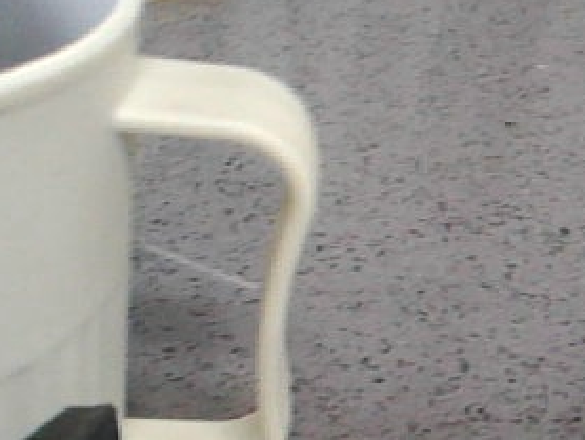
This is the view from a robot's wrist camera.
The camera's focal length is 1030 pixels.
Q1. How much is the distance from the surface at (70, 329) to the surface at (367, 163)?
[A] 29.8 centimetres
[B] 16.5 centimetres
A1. B

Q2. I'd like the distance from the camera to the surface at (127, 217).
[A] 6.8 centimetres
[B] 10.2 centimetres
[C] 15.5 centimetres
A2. C

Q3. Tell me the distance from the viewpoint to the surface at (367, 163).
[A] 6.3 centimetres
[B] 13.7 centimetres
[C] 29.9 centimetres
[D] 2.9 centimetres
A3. C

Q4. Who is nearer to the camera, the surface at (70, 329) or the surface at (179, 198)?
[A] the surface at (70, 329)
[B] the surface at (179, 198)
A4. A

